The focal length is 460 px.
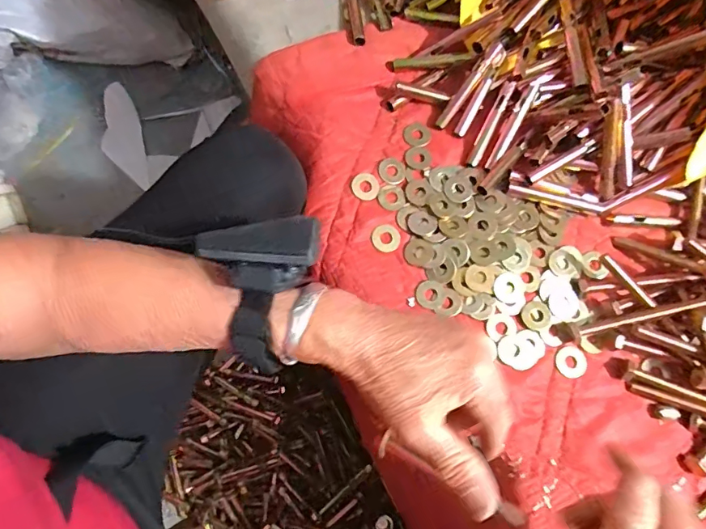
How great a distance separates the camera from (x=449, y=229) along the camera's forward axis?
39.8 centimetres

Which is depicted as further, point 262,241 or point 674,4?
point 674,4

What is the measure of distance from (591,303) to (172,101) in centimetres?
85.7

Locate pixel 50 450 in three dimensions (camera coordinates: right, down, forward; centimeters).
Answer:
(-22.2, 13.6, 34.0)

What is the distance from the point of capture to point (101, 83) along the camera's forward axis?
92.3cm

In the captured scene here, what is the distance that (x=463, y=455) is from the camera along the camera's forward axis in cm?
25.4

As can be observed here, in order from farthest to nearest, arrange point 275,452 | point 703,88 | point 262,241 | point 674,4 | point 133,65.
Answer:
point 133,65 > point 275,452 > point 674,4 > point 703,88 > point 262,241

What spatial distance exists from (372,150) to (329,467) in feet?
1.52

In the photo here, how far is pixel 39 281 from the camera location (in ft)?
0.86

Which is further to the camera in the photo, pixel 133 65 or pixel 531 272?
pixel 133 65

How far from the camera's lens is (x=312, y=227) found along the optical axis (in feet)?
0.89

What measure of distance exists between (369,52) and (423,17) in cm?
7.1

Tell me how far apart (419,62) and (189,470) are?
0.66 meters

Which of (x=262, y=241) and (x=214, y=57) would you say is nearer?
(x=262, y=241)

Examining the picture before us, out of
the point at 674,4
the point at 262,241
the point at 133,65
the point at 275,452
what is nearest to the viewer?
the point at 262,241

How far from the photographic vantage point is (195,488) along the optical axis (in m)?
0.70

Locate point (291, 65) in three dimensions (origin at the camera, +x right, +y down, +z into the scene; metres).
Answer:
(-0.059, -0.190, 0.442)

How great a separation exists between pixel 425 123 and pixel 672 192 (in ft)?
0.77

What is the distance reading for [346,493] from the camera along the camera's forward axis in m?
0.65

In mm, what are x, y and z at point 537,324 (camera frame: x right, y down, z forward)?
(151, 50, 381)

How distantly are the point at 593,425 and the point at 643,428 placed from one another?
39 mm

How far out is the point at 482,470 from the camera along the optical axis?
251 mm

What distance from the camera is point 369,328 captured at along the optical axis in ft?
0.91
